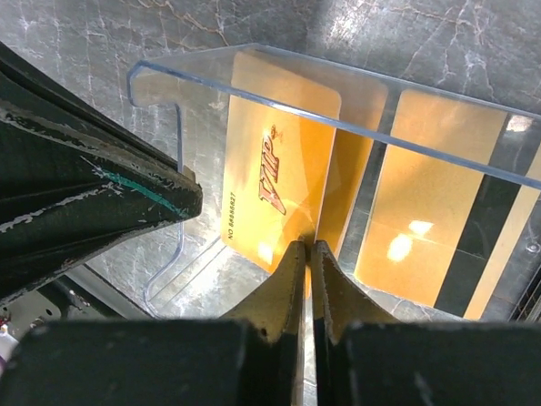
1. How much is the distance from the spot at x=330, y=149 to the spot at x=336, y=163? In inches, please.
0.2 inches
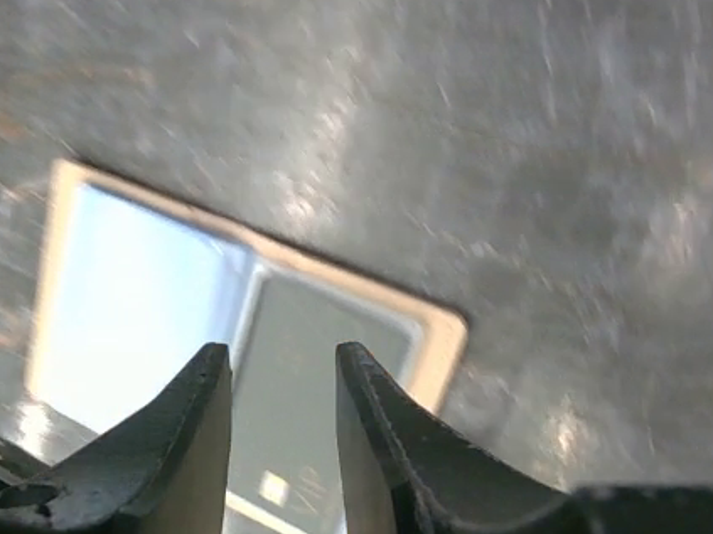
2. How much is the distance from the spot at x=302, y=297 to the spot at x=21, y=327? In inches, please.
5.2 inches
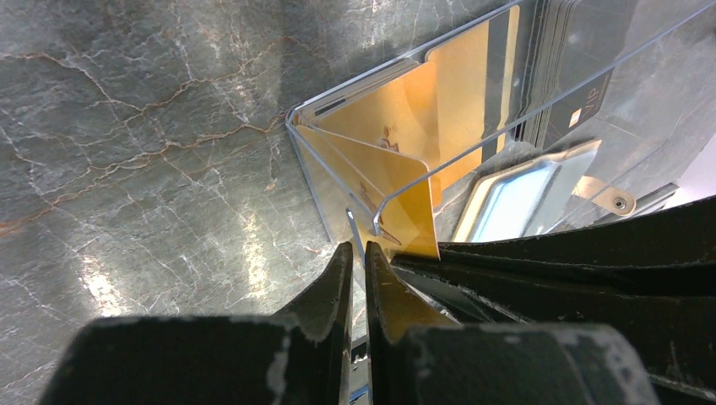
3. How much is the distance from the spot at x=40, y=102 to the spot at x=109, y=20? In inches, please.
1.1 inches
